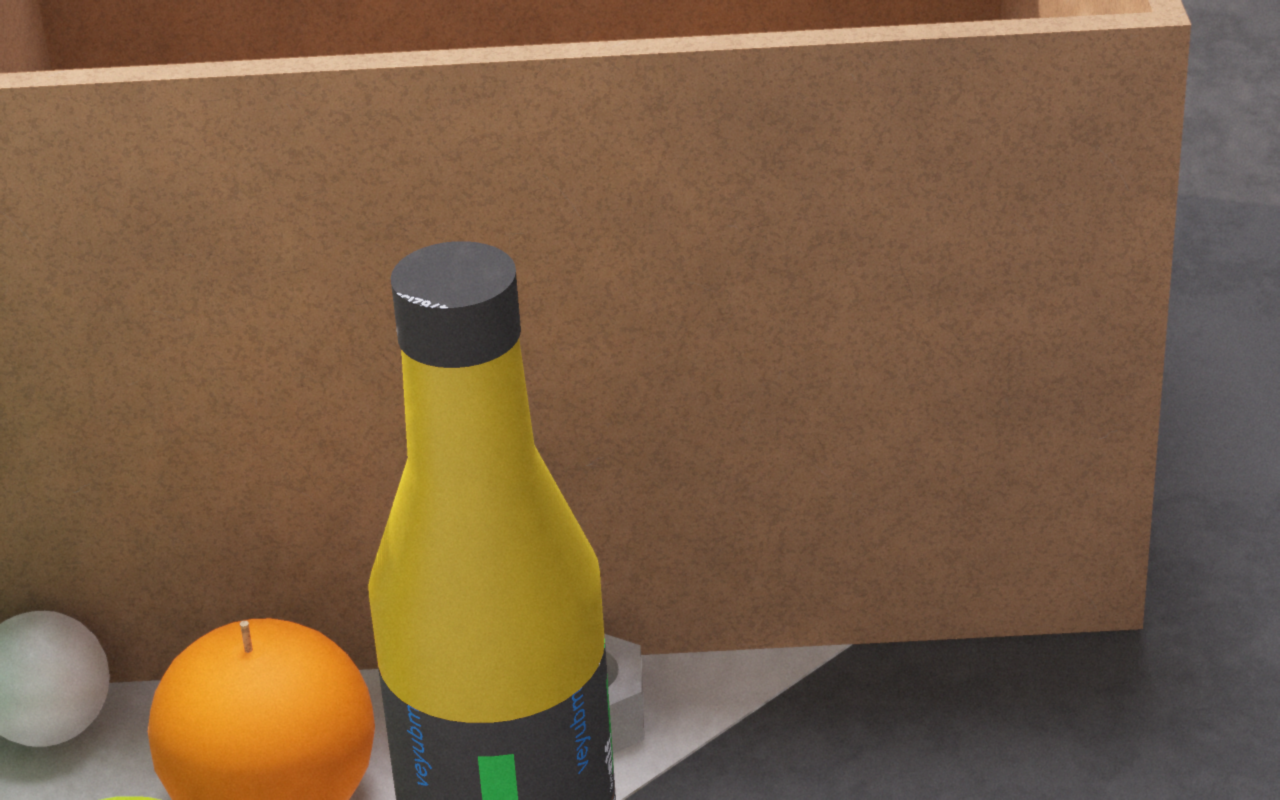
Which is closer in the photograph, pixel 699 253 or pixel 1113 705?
pixel 699 253

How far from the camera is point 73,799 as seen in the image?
2.721 feet

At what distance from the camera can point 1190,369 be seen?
0.996 metres

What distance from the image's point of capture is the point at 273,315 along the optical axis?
0.795m

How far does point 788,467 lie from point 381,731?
155mm

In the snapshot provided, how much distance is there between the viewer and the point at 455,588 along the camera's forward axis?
660 mm

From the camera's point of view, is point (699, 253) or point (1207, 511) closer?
point (699, 253)

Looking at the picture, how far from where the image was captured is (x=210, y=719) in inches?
30.49

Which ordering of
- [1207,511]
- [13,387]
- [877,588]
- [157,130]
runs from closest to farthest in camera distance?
[157,130] → [13,387] → [877,588] → [1207,511]

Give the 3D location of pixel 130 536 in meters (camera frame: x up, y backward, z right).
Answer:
(-0.043, -0.840, -0.161)

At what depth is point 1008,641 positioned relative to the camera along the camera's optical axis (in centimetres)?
87.2

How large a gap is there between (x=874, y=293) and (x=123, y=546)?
25.1 cm

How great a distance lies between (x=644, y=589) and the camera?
0.858 metres

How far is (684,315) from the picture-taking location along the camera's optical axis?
0.798 meters

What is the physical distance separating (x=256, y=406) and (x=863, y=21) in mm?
362

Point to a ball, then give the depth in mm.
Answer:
(49, 678), 825 mm

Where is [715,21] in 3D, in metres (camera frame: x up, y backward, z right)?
(0.152, -1.066, 0.030)

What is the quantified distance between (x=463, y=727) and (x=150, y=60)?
473 mm
